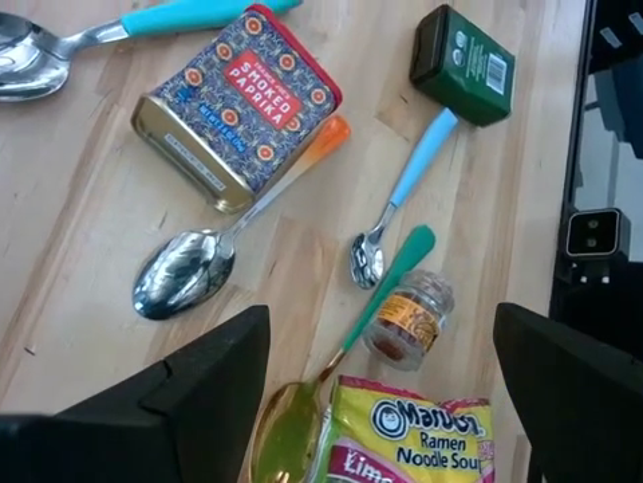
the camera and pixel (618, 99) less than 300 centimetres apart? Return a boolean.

True

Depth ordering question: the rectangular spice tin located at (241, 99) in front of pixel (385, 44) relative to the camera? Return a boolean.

True

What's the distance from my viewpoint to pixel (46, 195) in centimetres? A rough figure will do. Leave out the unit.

20

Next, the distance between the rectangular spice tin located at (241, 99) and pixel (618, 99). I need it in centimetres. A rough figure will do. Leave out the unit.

156

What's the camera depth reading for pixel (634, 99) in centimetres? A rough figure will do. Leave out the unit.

131

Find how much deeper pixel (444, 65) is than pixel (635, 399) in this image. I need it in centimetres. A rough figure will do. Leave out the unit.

24

